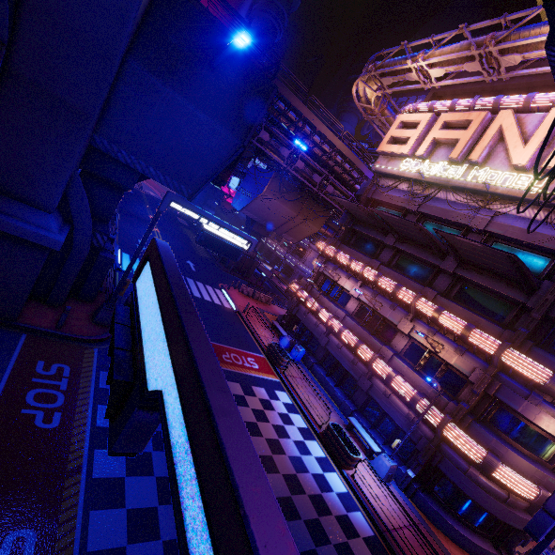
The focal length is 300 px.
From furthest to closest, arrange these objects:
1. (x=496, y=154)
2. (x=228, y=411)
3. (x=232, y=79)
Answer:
(x=496, y=154)
(x=232, y=79)
(x=228, y=411)

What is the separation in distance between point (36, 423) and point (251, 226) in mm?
33871

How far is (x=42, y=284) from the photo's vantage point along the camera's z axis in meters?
13.5

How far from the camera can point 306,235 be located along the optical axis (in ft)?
138

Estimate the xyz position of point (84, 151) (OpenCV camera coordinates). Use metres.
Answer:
(-8.00, -5.20, 12.36)

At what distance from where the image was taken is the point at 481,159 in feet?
59.9

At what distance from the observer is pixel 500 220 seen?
1760cm

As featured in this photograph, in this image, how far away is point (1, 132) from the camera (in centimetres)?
970

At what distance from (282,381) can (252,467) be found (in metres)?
19.3

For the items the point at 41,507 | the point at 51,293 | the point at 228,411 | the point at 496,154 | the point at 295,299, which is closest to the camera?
the point at 228,411

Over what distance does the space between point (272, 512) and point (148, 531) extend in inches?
364

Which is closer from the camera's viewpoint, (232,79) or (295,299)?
(232,79)

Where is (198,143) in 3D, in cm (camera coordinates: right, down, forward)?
(-340, -577, 1288)

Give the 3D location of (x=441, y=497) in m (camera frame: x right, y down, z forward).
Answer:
(8.55, 11.45, 15.74)

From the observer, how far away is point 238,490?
1.63 m

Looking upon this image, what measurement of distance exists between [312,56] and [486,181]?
74.3 meters

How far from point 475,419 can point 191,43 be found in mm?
20923

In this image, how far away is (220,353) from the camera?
19.0 meters

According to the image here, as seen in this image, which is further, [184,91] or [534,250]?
[534,250]

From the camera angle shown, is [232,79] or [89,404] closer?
[89,404]

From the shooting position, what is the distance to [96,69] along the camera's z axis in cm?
951

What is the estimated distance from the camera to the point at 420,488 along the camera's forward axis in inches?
630

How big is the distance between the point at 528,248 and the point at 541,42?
443 inches
